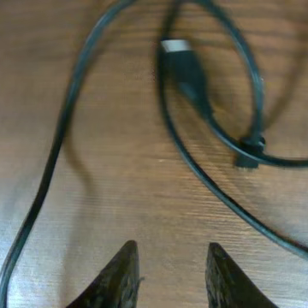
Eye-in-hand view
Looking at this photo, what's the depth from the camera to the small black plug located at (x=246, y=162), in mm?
177 millimetres
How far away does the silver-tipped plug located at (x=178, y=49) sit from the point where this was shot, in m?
0.176 metres
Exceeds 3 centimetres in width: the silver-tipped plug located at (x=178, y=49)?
no
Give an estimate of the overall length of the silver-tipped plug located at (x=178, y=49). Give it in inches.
2.2 inches
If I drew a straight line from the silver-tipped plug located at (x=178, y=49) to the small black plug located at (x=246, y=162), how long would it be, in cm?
8.4 centimetres
